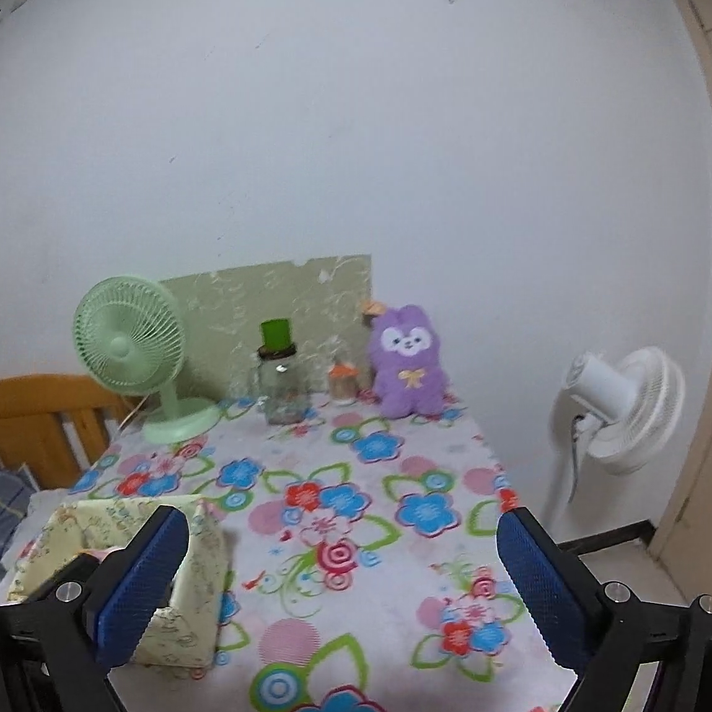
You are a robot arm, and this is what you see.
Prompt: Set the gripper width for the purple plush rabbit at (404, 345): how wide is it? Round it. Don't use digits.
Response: Thirteen centimetres

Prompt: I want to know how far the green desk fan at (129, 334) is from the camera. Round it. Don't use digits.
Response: Fifty-four centimetres

